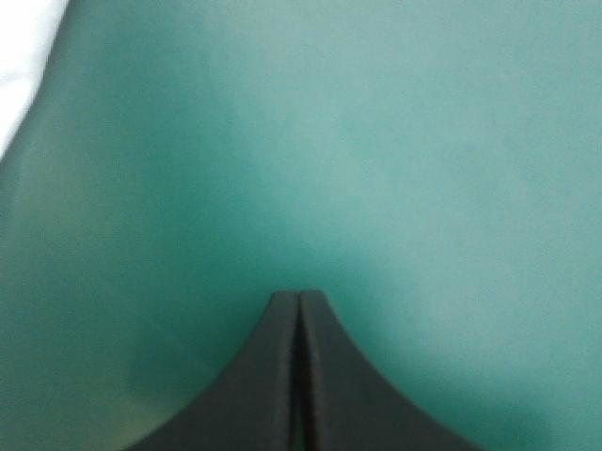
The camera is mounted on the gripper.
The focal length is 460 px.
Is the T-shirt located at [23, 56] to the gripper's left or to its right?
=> left
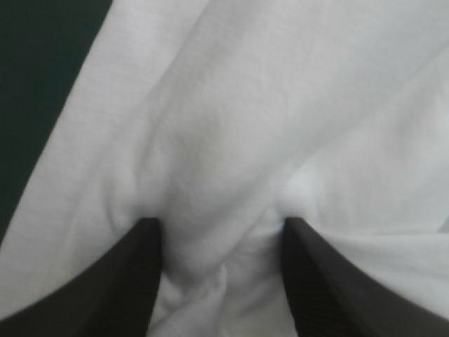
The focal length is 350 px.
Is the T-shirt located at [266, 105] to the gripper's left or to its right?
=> right
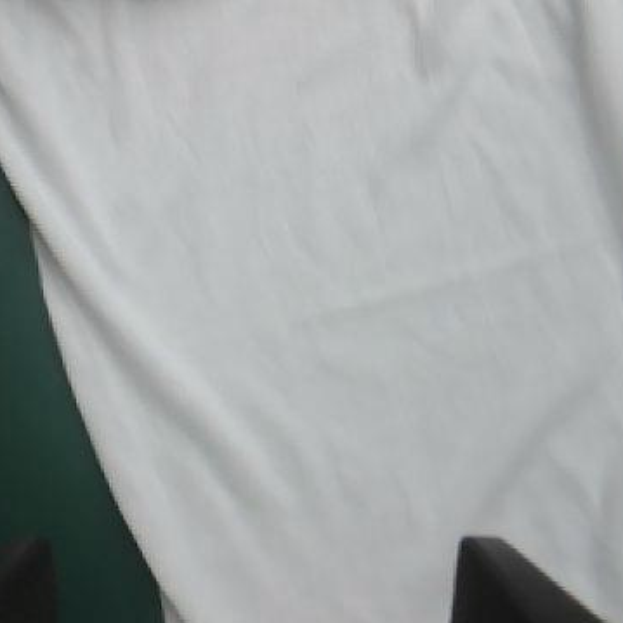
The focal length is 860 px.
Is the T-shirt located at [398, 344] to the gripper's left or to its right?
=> right
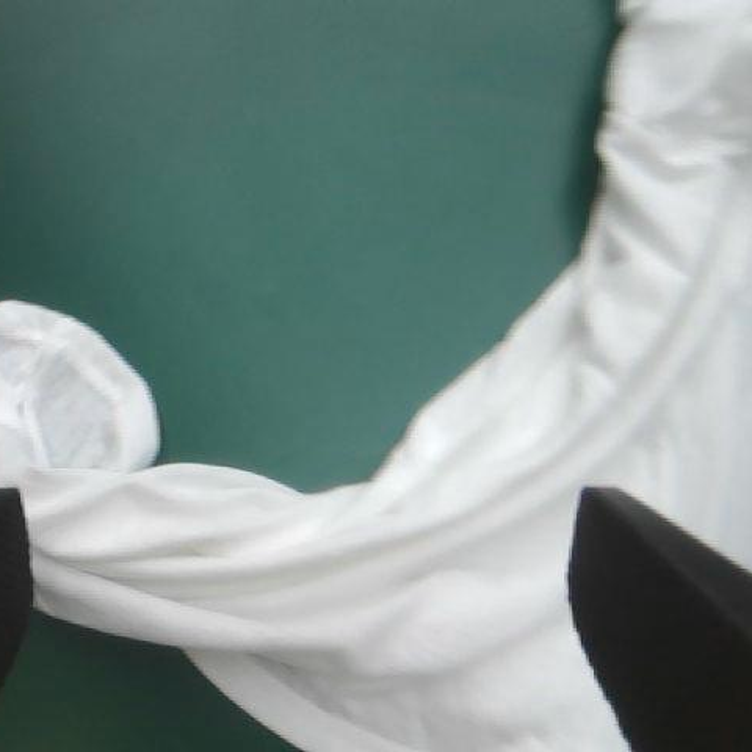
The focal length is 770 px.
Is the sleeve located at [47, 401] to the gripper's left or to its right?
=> left
